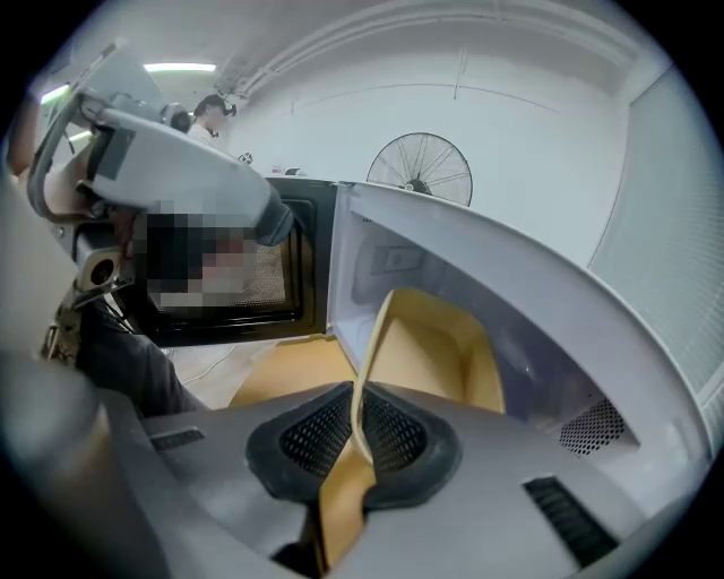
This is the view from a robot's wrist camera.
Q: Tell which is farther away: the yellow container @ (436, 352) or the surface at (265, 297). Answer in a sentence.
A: Of the yellow container @ (436, 352) and the surface at (265, 297), the camera is farther from the surface at (265, 297).
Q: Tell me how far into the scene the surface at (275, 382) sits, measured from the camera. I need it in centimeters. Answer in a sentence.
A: Measured from the camera, the surface at (275, 382) is 22.3 centimeters away.
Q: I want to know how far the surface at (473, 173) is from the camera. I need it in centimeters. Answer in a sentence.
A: In this image, the depth of the surface at (473, 173) is roughly 103.5 centimeters.
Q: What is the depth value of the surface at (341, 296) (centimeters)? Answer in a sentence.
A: The estimated depth of the surface at (341, 296) from the camera is 24.9 centimeters.
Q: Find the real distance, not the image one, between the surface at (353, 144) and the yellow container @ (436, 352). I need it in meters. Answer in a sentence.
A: The surface at (353, 144) and the yellow container @ (436, 352) sit about 2.224 meters from each other.
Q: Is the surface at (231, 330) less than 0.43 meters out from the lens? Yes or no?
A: Yes.
